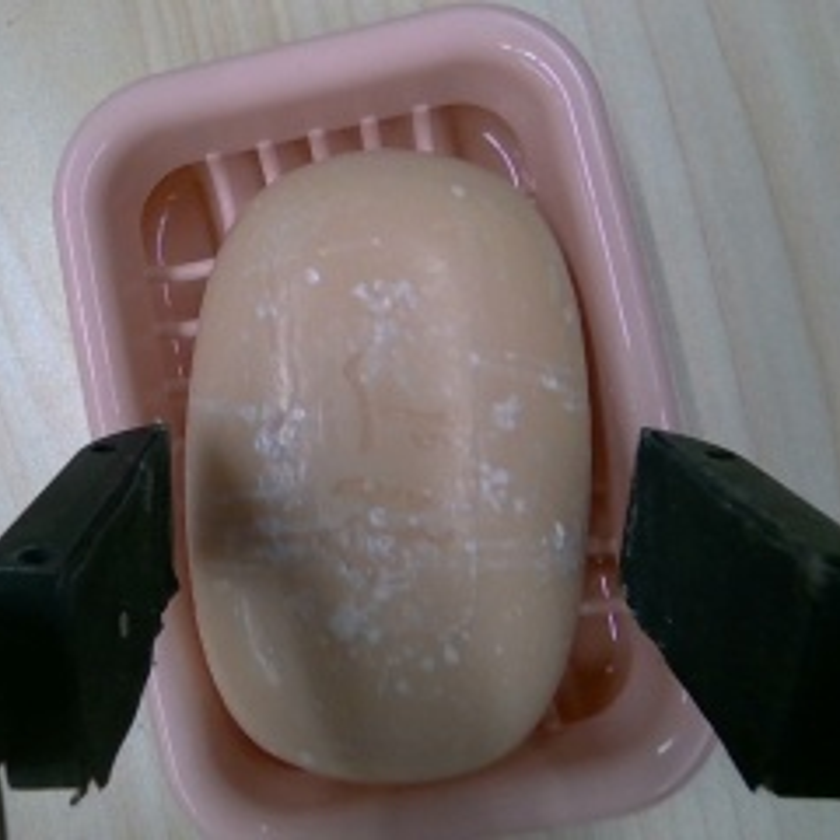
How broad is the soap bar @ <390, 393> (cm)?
5.2 centimeters.
